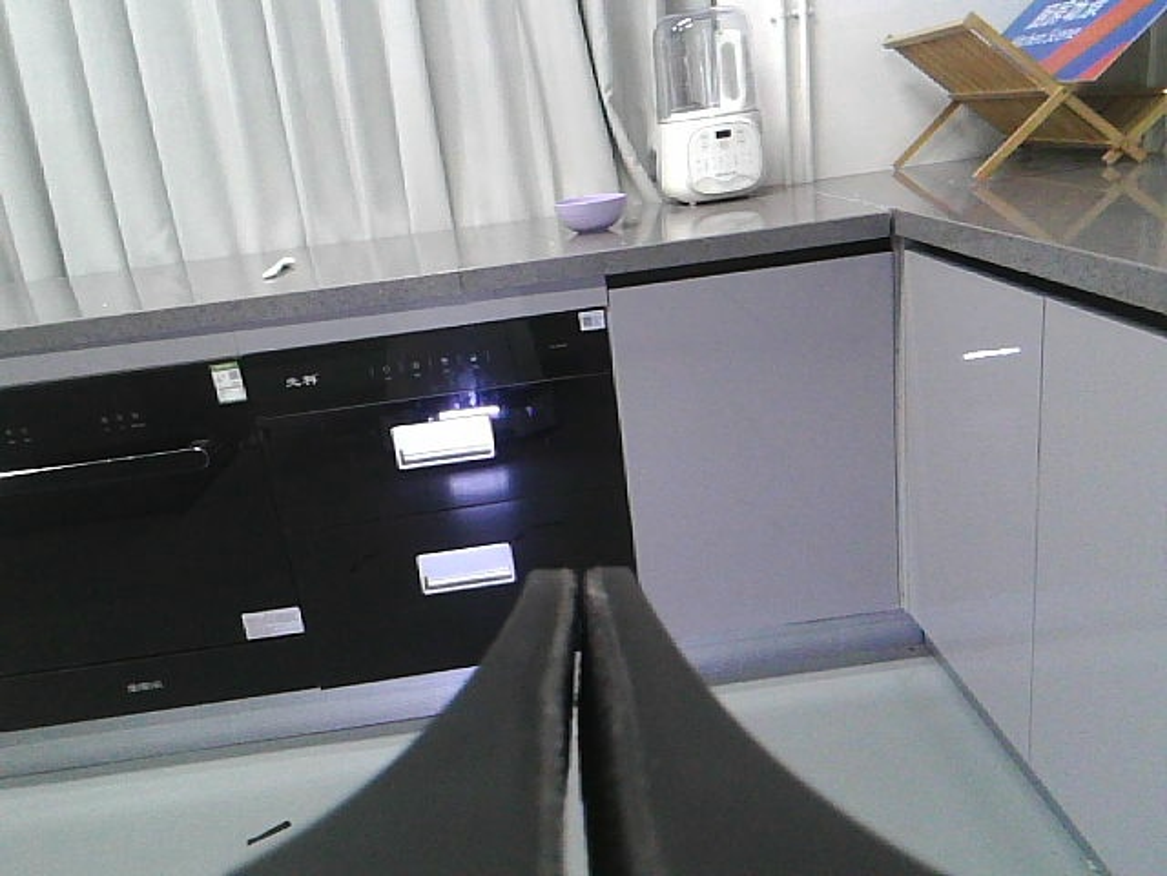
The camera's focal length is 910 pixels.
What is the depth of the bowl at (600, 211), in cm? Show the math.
True size ≈ 11.3 cm
Endpoints: (560, 217), (623, 209)
Size in the image = sqrt((623 - 560)^2 + (217 - 209)^2) = 64 px
Distance = focal length * true size / size in the image = 910 * 11.3 / 64 = 160.7 cm
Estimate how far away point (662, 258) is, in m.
1.427
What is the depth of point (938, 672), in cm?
165.1
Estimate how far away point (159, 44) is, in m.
1.883
